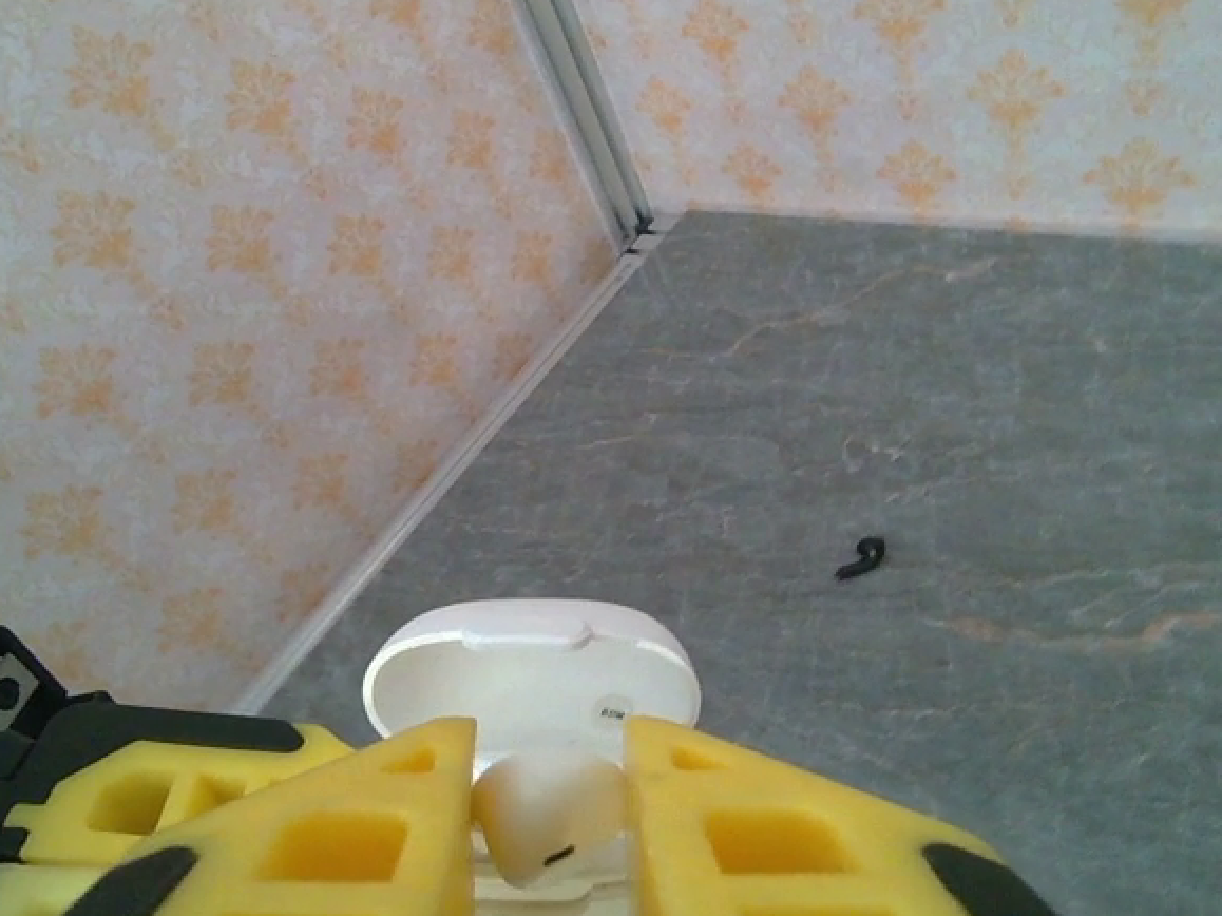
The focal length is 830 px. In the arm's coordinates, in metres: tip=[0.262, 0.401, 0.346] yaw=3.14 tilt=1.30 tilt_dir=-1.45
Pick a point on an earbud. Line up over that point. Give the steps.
Earbud: at (549, 807)
Where the gripper would land: (572, 771)
Error right in the picture ≈ -0.003 m
Error up in the picture ≈ -0.003 m
Picture right, in the arm's axes = (cos(yaw), sin(yaw)) = (cos(3.14), sin(3.14)) = (-1.000, 0.002)
Picture up, in the arm's axes = (-sin(yaw), cos(yaw)) = (-0.002, -1.000)
Move = error right × picture right + error up × picture up = -0.003 × (-1.000, 0.002) + (-0.003) × (-0.002, -1.000) = (0.003, 0.003) m
Target = tip + move = (0.262, 0.401) + (0.003, 0.003) = (0.265, 0.404) m
Distance to move = √(0.003² + 0.003²) = 0.004 m
Already lined up (within 0.02 m)? 0.004 < 0.02, so yes
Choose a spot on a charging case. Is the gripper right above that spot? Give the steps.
Charging case: at (549, 674)
Where the gripper would land: (572, 771)
Error right in the picture ≈ -0.005 m
Error up in the picture ≈ 0.018 m
Picture right, in the arm's axes = (cos(yaw), sin(yaw)) = (cos(3.14), sin(3.14)) = (-1.000, 0.002)
Picture up, in the arm's axes = (-sin(yaw), cos(yaw)) = (-0.002, -1.000)
Move = error right × picture right + error up × picture up = -0.005 × (-1.000, 0.002) + 0.018 × (-0.002, -1.000) = (0.005, -0.018) m
Target = tip + move = (0.262, 0.401) + (0.005, -0.018) = (0.267, 0.383) m
Distance to move = √(0.005² + (-0.018)²) = 0.019 m
Lined up (within 0.02 m)? 0.019 < 0.02, so yes
